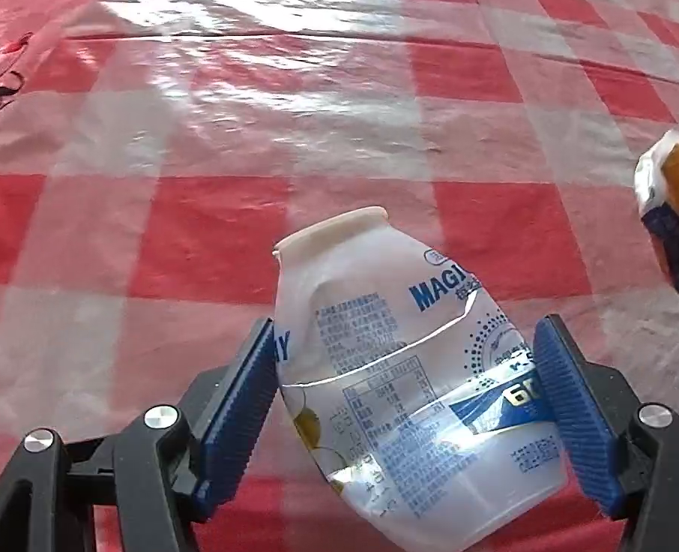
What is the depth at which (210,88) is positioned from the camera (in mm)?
206

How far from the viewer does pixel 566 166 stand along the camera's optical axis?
7.52 inches

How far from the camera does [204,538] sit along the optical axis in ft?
0.373

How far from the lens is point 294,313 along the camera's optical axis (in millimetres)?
113

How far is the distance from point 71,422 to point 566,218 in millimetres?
203

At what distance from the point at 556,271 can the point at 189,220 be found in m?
0.141

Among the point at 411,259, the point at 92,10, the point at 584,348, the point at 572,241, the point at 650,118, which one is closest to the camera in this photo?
the point at 411,259

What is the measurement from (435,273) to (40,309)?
0.459ft

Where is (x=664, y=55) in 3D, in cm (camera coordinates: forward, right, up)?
(26.2, 25.2, 16.7)

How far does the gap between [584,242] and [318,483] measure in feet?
0.449

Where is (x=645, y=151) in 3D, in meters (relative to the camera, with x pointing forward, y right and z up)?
(0.201, 0.164, 0.063)

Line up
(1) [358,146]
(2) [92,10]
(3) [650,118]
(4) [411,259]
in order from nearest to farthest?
(4) [411,259] < (1) [358,146] < (3) [650,118] < (2) [92,10]

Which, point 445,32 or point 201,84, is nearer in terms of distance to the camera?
point 201,84

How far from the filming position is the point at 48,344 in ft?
0.455

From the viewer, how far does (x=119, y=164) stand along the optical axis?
7.07 inches

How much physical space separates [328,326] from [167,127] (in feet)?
0.443

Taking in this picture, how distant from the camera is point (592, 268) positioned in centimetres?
16.3

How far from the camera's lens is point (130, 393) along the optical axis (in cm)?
13.4

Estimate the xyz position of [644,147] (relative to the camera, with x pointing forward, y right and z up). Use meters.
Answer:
(0.203, 0.165, 0.066)

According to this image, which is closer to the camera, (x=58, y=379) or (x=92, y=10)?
(x=58, y=379)

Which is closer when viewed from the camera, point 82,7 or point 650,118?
point 650,118

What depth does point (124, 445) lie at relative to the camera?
7.3 centimetres

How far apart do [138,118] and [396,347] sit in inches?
6.49
